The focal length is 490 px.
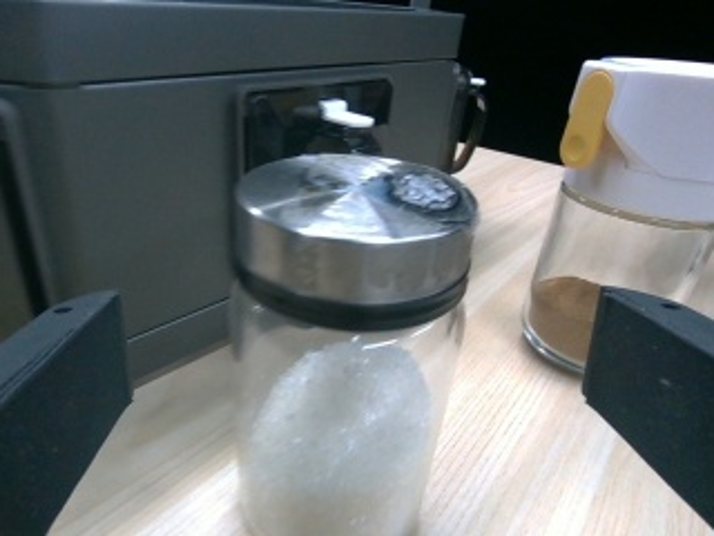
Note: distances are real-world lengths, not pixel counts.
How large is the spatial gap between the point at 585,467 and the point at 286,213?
152 mm

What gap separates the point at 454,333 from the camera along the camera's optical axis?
0.383 ft

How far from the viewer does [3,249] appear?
13.3cm

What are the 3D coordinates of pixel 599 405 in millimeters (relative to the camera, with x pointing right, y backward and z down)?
(45, -93, 26)

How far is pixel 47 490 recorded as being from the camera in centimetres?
6.5

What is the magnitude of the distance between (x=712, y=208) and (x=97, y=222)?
0.687ft

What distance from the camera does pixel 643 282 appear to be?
0.643 feet

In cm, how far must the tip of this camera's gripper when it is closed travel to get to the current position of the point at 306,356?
1.9

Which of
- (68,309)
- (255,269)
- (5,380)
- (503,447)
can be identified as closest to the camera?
(5,380)

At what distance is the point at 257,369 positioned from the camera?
11.2 cm

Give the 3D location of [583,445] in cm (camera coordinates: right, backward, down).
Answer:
(8.6, -19.1, 6.7)

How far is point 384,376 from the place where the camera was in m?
0.106

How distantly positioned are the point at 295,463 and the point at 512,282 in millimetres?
220

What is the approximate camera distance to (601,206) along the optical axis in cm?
19.0

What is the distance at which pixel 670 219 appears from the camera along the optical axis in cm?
18.1

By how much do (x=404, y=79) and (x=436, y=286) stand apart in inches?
6.32

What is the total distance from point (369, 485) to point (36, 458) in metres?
0.079

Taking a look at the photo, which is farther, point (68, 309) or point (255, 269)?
point (255, 269)

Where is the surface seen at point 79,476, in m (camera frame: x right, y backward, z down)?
(-0.044, -0.072, 0.033)

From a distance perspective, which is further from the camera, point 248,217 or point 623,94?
point 623,94

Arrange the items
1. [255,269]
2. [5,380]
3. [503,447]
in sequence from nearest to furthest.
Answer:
[5,380]
[255,269]
[503,447]

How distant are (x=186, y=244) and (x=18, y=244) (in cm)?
5.5

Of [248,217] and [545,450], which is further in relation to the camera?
[545,450]

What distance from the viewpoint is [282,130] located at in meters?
0.181

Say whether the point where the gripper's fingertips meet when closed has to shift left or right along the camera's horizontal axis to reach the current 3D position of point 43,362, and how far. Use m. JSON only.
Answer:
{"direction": "left", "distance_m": 0.043}

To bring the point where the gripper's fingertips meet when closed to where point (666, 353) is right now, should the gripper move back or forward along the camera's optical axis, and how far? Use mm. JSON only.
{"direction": "back", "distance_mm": 35}

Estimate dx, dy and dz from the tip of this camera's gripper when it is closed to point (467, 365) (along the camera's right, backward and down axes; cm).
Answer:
(5.0, -11.4, 3.7)
